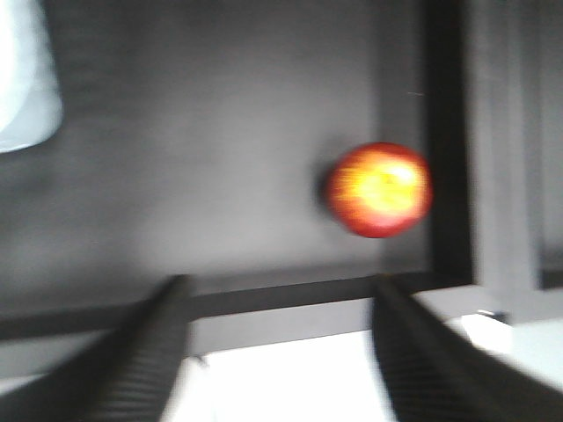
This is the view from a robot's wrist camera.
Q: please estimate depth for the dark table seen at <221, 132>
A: About 36.6 cm from the camera.
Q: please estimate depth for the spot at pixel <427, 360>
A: About 7.9 cm from the camera.
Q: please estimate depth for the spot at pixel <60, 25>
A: About 33.7 cm from the camera.
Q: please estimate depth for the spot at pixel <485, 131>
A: About 32.0 cm from the camera.
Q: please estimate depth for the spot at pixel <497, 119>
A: About 32.1 cm from the camera.
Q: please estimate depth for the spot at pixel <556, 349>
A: About 41.6 cm from the camera.
